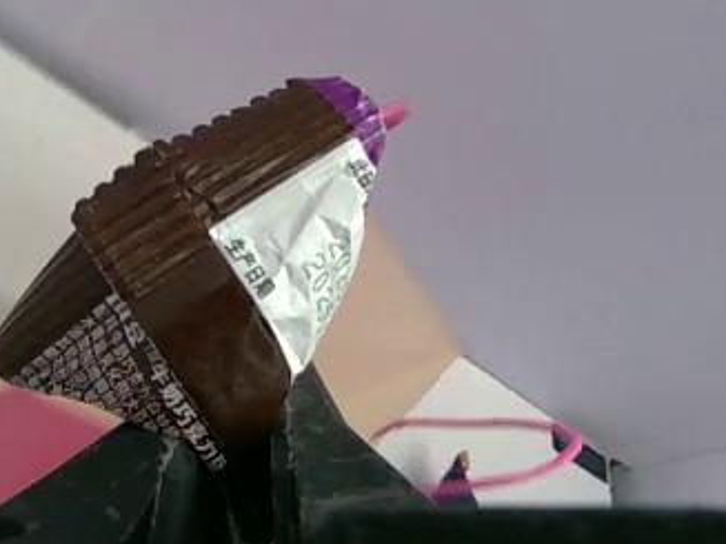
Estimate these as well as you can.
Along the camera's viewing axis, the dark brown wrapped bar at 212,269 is 0.118 m out.
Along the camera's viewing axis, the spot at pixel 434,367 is 0.416 m out.
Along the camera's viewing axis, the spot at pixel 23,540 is 0.068 m out.
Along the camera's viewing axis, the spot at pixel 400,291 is 0.421 m out.
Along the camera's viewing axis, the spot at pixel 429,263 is 0.798 m out.
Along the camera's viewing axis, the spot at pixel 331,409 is 0.113 m out.
